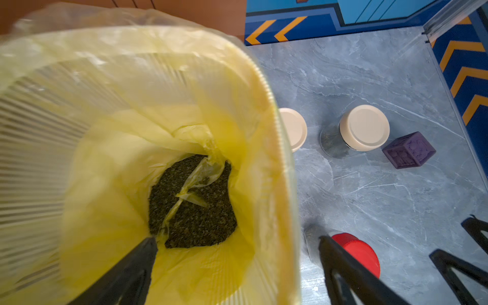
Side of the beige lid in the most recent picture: right.
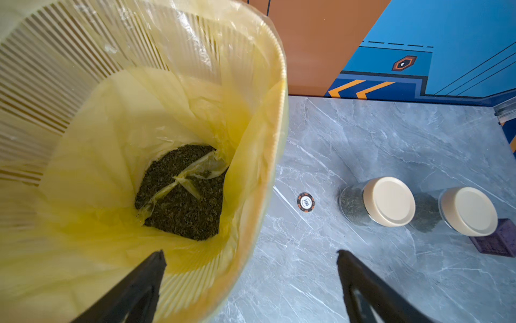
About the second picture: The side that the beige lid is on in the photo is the right.
